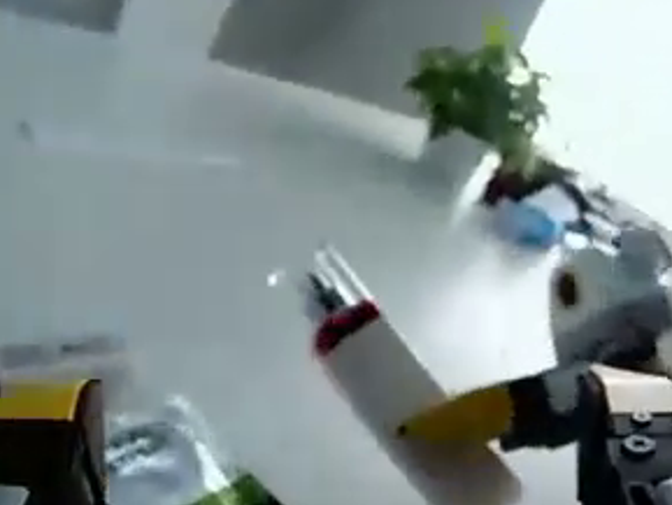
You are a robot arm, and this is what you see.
Estimate the distance from the camera to the spot at pixel [429, 70].
[A] 103 centimeters
[B] 47 centimeters
A
What distance is the spot at pixel [628, 5] from the camera at?
[A] 184 centimeters
[B] 52 centimeters
[C] 98 centimeters
A
Give me the range from the camera to the spot at pixel [280, 445].
[A] 16 centimeters
[B] 9 centimeters
[C] 28 centimeters
[D] 51 centimeters
C
The spot at pixel [512, 236] is less than 40 centimeters from camera, true?
[A] Yes
[B] No
B
Depth difference? the spot at pixel [333, 17] vs. the spot at pixel [280, 182].
[A] 215 centimeters
[B] 133 centimeters
[C] 82 centimeters
A
Tell me how far into the scene the spot at pixel [224, 168] sits, measured from the camera.
[A] 16 centimeters
[B] 115 centimeters
[C] 60 centimeters
[D] 31 centimeters
C
How far apart are the spot at pixel [333, 17] and the spot at pixel [429, 70] in real space, point to point?
[A] 206 centimeters
[B] 102 centimeters
[C] 417 centimeters
A
